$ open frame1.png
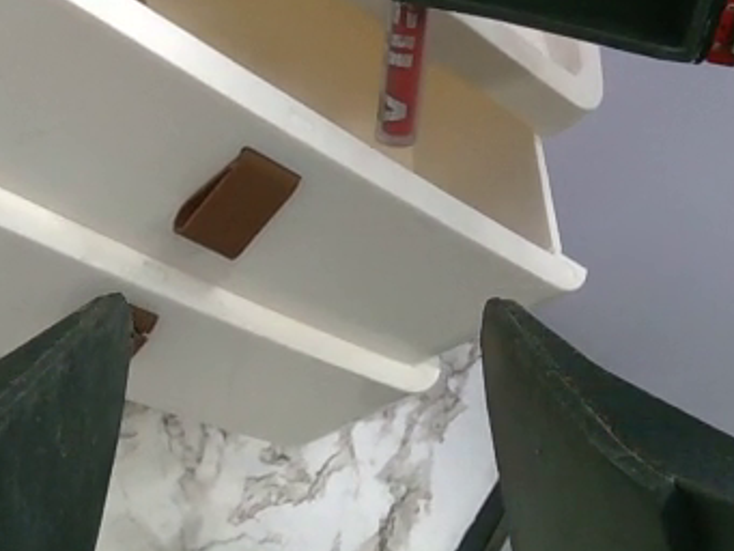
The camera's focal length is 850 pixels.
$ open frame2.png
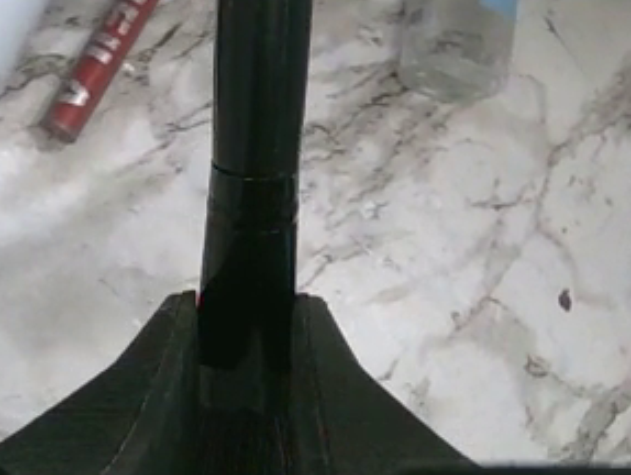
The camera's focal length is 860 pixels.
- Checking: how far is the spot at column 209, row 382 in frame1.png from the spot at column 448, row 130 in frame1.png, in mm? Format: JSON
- {"estimate_mm": 140}
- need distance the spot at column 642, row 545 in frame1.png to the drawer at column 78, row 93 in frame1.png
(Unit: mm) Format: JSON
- {"estimate_mm": 186}
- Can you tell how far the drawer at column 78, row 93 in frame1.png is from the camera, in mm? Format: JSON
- {"estimate_mm": 215}
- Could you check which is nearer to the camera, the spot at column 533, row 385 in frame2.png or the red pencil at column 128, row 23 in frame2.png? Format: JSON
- {"estimate": "red pencil at column 128, row 23 in frame2.png"}
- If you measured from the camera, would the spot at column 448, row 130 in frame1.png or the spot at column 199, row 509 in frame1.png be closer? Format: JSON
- {"estimate": "spot at column 448, row 130 in frame1.png"}
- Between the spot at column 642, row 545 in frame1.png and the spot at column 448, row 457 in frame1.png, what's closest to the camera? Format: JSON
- {"estimate": "spot at column 642, row 545 in frame1.png"}
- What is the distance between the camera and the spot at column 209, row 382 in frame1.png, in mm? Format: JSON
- {"estimate_mm": 324}
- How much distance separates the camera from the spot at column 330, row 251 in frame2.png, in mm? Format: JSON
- {"estimate_mm": 318}
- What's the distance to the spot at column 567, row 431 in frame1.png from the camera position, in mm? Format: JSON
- {"estimate_mm": 96}
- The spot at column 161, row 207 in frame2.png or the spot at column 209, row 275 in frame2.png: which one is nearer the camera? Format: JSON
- {"estimate": "spot at column 209, row 275 in frame2.png"}
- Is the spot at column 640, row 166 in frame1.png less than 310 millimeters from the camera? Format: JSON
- {"estimate": false}
